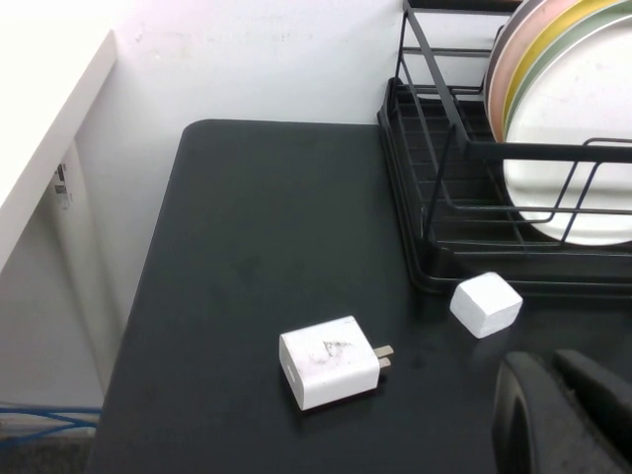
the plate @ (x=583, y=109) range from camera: 0.485 metres
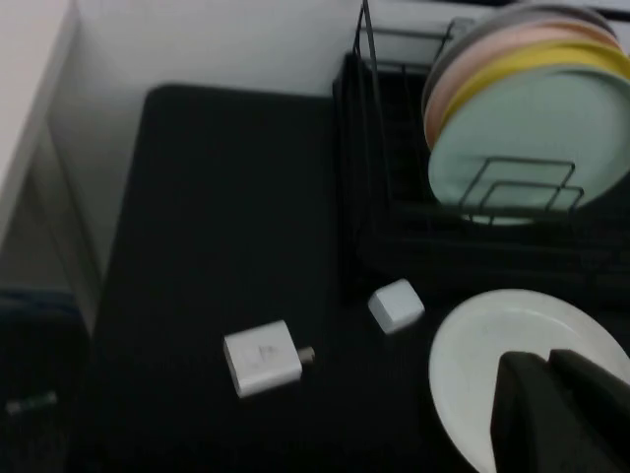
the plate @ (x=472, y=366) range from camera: 0.527 metres
